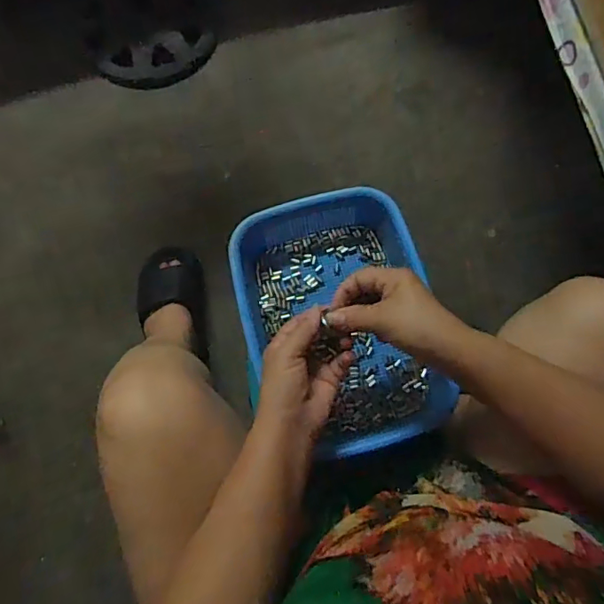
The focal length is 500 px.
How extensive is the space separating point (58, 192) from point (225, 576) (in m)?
0.868

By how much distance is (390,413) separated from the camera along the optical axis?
585mm

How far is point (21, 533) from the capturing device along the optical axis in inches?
34.74

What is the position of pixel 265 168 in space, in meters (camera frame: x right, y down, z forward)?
(-0.069, -0.256, 0.964)

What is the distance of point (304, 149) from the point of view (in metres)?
0.957

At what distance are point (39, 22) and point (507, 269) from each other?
1030 millimetres

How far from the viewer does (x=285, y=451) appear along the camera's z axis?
43.1 centimetres

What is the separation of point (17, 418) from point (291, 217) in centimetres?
66.0

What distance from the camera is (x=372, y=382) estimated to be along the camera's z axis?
0.595 metres

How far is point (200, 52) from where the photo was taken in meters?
1.028

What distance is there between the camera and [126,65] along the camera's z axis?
1.022 metres

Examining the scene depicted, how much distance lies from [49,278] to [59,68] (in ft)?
1.465

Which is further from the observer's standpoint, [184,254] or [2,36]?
[2,36]

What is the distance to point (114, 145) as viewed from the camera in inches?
39.98

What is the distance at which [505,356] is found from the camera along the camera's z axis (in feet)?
1.359

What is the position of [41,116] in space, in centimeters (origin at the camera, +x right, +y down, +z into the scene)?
(-52.2, -37.3, 101.6)

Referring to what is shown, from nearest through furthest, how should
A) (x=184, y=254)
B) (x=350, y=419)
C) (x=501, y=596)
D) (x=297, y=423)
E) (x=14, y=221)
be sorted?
(x=501, y=596) < (x=297, y=423) < (x=350, y=419) < (x=184, y=254) < (x=14, y=221)

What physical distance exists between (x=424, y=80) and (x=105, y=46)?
0.641 meters

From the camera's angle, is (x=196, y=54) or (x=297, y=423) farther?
(x=196, y=54)

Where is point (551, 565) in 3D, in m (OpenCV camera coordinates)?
(0.157, 0.165, 0.314)

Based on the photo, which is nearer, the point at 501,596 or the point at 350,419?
the point at 501,596

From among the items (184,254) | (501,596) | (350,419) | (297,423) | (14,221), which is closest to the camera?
(501,596)

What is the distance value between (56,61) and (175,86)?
26.1cm
